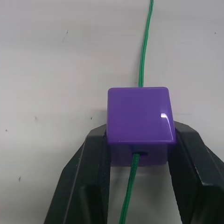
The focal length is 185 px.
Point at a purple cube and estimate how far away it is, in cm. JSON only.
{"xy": [140, 122], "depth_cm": 7.8}
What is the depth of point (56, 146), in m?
0.102
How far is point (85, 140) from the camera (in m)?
0.076
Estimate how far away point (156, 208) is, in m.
0.084
